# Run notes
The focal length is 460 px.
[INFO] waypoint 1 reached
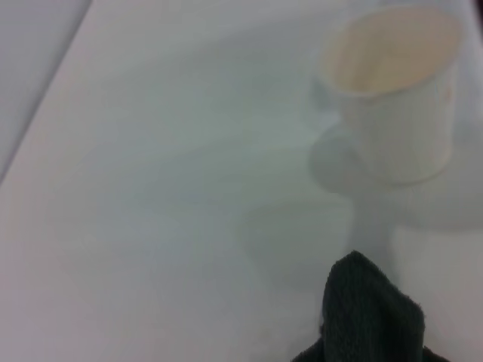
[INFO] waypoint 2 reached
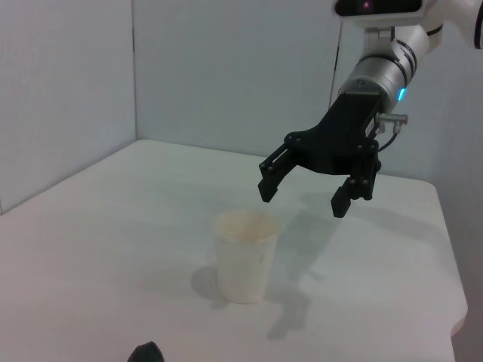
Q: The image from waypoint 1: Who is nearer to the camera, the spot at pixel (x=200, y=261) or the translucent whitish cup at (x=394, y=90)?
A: The translucent whitish cup at (x=394, y=90)
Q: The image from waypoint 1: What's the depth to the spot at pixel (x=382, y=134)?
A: 240mm
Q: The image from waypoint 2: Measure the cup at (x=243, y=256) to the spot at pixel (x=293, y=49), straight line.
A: 505mm
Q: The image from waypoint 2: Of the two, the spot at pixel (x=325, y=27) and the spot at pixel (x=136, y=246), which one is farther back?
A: The spot at pixel (x=325, y=27)
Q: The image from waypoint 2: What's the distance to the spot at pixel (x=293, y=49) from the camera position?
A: 838mm
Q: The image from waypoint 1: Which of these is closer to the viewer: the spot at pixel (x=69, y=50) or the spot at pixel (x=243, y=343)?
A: The spot at pixel (x=243, y=343)
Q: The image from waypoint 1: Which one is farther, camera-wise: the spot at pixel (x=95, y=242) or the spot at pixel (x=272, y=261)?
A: The spot at pixel (x=95, y=242)
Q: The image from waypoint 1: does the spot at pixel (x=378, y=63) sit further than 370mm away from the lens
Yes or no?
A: No
